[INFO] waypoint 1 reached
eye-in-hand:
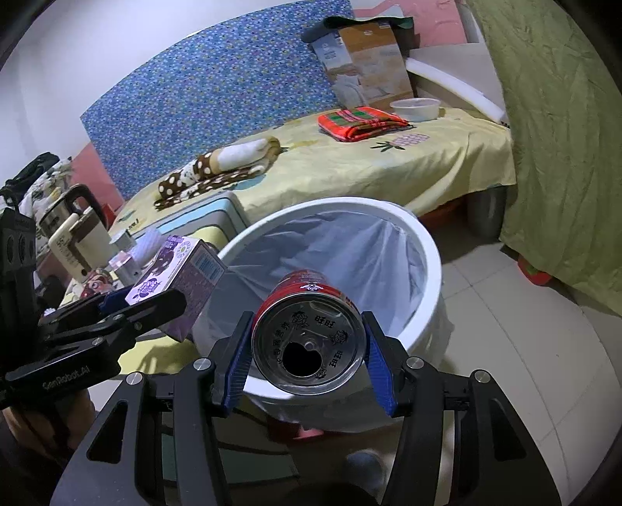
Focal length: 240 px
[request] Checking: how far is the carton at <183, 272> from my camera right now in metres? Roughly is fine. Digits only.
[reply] 0.15
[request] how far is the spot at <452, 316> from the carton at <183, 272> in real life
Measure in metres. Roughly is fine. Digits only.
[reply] 0.74
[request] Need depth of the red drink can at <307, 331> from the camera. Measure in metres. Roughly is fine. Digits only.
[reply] 0.10
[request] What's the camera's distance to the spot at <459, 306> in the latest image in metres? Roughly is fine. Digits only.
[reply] 0.63
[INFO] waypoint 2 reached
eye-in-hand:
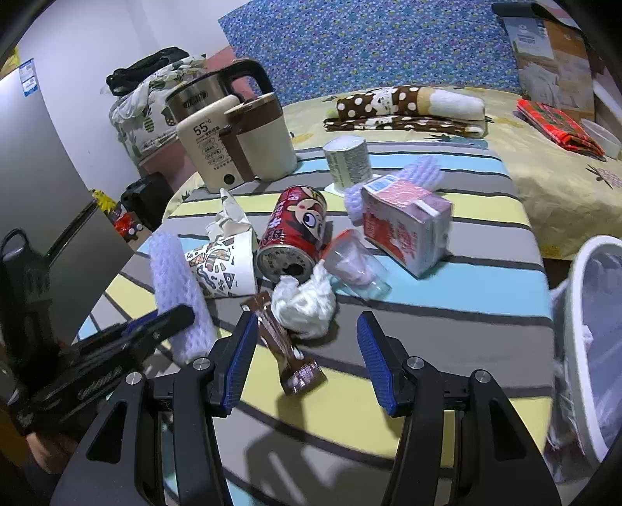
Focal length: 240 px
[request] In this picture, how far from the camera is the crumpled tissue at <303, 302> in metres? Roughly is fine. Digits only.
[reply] 0.14
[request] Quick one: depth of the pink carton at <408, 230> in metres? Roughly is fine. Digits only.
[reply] 0.15
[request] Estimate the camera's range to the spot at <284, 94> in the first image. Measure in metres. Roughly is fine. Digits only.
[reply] 1.21
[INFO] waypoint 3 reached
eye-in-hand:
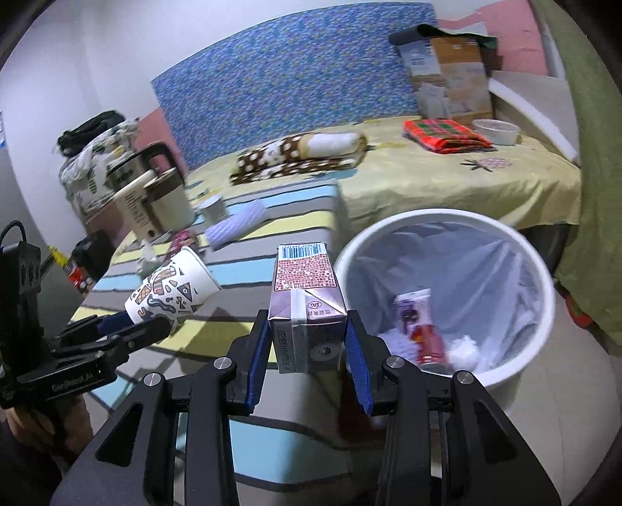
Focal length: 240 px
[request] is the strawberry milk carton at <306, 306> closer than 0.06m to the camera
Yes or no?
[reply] No
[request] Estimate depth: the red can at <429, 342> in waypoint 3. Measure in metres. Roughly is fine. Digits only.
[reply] 0.25
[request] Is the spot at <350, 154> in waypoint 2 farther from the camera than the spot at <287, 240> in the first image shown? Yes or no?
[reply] No
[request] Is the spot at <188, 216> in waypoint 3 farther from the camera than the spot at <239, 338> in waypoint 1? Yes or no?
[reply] Yes
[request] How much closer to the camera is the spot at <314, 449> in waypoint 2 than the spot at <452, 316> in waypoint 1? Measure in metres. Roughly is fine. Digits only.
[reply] 0.51
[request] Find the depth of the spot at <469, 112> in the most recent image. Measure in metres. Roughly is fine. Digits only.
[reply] 0.80
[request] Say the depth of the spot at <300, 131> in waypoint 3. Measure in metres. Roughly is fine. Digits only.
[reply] 1.37
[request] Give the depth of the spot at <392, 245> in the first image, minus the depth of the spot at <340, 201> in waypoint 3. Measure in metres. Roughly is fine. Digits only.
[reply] -0.19
